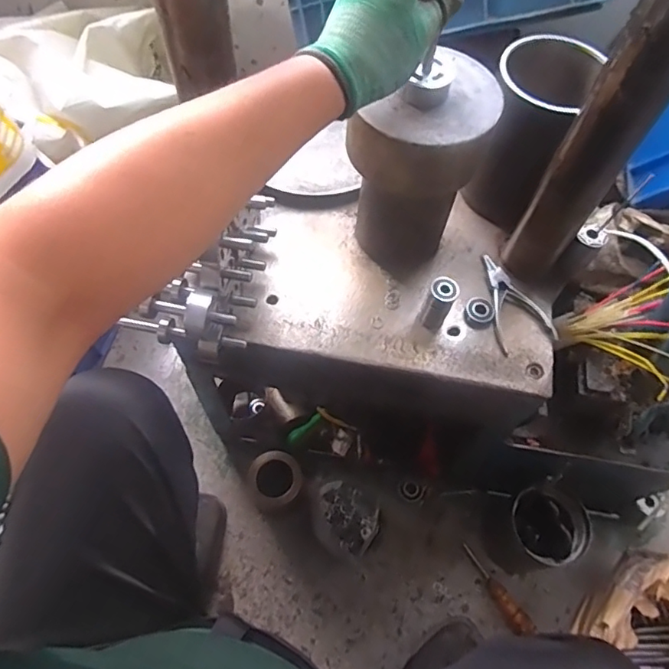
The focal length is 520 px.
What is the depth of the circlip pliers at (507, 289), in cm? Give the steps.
Opposite edges: (483, 255), (555, 341)
True span parallel to the image plane ≈ 13.9 cm
Apparent span = sqrt((555 - 483)^2 + (341 - 255)^2) = 112 px
Distance from the camera = focal length * true span / apparent span = 520 * 13.9 / 112 = 64.5 cm
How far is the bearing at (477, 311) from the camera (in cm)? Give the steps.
Opposite edges: (478, 297), (478, 329)
True span parallel to the image plane ≈ 3.9 cm
Apparent span = 329 - 297 = 32 px
Distance from the camera = focal length * true span / apparent span = 520 * 3.9 / 32 = 63.4 cm
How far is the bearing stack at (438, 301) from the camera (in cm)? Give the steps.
Opposite edges: (451, 278), (424, 328)
True span parallel to the image plane ≈ 6.6 cm
Apparent span = sqrt((451 - 424)^2 + (328 - 278)^2) = 57 px
Distance from the camera = focal length * true span / apparent span = 520 * 6.6 / 57 = 60.2 cm
